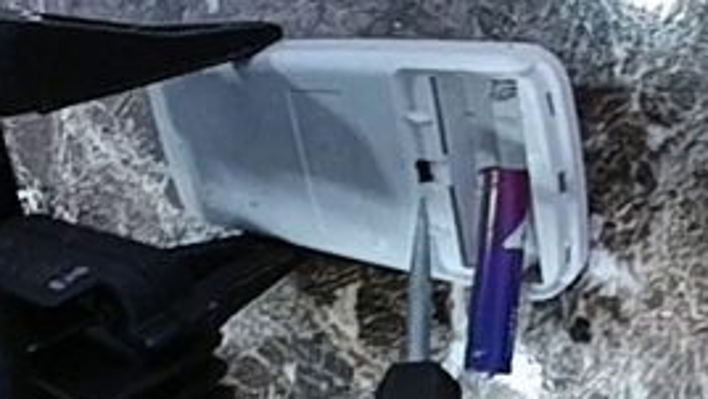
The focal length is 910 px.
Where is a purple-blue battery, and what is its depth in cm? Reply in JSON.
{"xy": [505, 188], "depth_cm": 18.5}
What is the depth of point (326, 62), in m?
0.198
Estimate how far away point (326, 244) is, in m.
0.225
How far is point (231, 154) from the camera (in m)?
0.233
